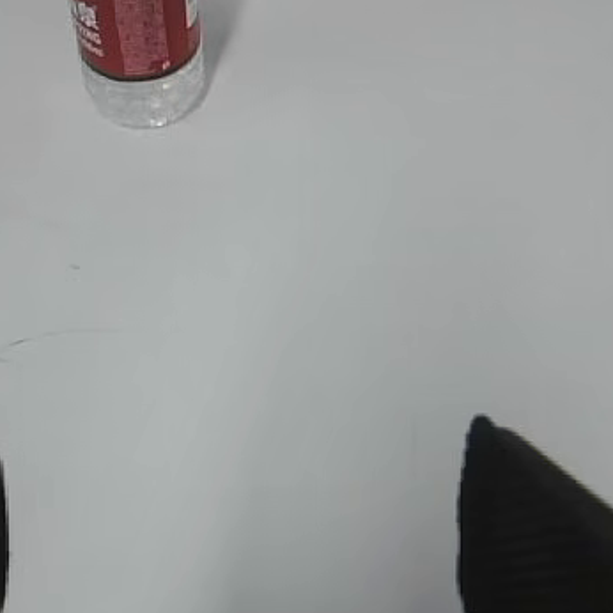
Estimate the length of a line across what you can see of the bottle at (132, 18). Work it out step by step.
Actual size ≈ 6.0 cm
Endpoints: (72, 23), (199, 14)
Size in pixels = √((199 − 72)² + (23 − 14)²) = 127 px
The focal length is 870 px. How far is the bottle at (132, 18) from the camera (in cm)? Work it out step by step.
Distance = focal length × actual size / size in pixels = 870 × 6.0 / 127 = 41.1 cm
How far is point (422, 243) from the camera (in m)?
0.41
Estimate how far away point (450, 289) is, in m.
0.40
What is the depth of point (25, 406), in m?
0.37
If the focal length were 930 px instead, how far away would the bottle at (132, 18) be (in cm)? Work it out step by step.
Distance = focal length × actual size / size in pixels = 930 × 6.0 / 127 = 43.9 cm
